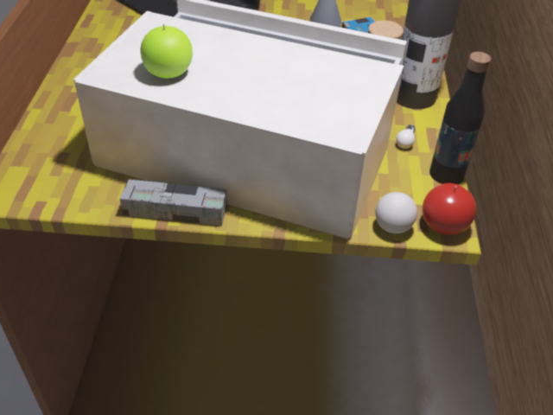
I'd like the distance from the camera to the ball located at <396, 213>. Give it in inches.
38.3
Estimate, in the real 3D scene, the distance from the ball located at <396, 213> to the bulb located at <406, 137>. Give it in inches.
8.8
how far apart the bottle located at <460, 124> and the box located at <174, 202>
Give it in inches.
18.3
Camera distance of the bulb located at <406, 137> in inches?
45.1
